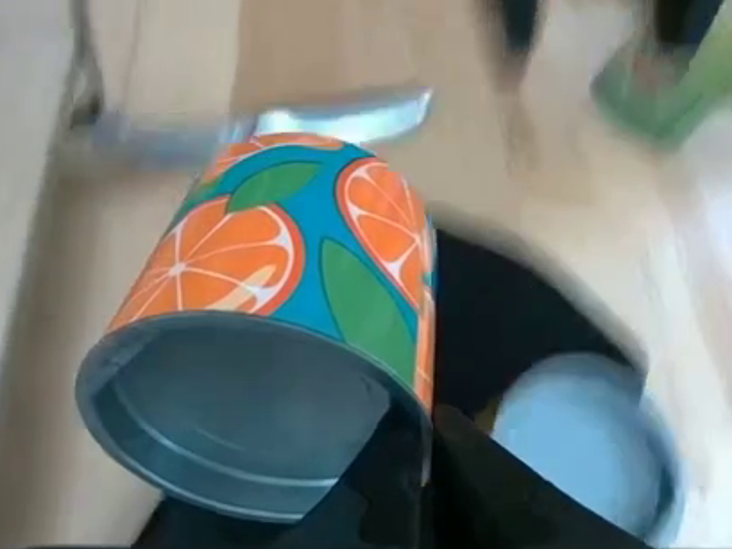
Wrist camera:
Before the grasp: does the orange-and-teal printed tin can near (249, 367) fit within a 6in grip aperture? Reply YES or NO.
YES
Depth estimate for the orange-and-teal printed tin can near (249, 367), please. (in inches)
4.9in
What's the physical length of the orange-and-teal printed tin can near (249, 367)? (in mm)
82mm
